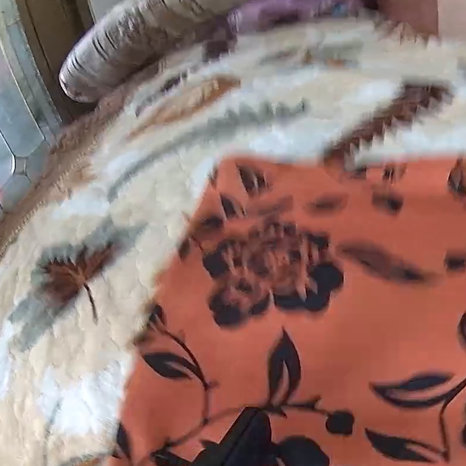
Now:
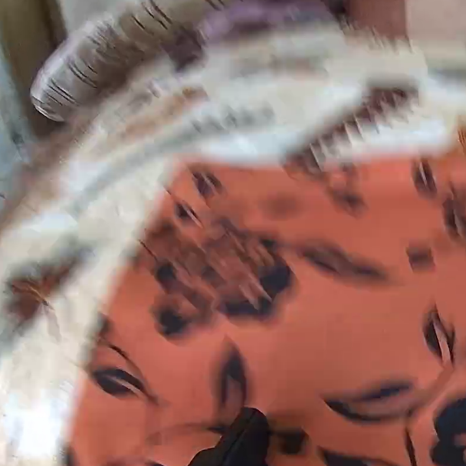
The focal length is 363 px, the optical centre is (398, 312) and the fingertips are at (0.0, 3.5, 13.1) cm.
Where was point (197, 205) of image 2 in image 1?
[243, 200]
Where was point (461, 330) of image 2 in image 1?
out of view
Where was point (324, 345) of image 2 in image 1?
[368, 339]
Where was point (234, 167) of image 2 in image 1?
[276, 165]
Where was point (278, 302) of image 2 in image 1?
[325, 297]
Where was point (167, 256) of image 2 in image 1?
[215, 249]
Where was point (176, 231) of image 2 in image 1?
[223, 225]
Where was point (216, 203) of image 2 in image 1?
[260, 198]
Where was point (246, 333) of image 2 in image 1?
[297, 325]
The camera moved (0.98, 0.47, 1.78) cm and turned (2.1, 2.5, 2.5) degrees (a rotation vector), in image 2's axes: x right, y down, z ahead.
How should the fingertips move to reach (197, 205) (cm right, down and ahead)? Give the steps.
In image 1: (243, 200)
Lens distortion: too large to triangulate
Depth by eye ≈ 18.3 cm
Right of the camera ≈ -11.8 cm
Down from the camera ≈ -6.3 cm
From the fingertips = (right, down, depth) - fingertips = (-11.8, -6.3, 18.3) - (0.0, 3.5, 13.1) = (-11.8, -9.8, 5.2) cm
Would the fingertips close on that exact spot? no
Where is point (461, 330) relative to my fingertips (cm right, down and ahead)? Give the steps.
In image 1: out of view, so can't triangulate
Depth by eye ≈ 14.0 cm
Right of the camera = (x - centre x) × depth / focal length = (461 - 398) × 14.0 / 363 = 2.4 cm
Down from the camera = (y - centre y) × depth / focal length = (330 - 312) × 14.0 / 363 = 0.7 cm
From the fingertips = (right, down, depth) - fingertips = (2.4, 0.7, 14.0) - (0.0, 3.5, 13.1) = (2.4, -2.8, 0.9) cm
Would the fingertips close on that exact spot? no
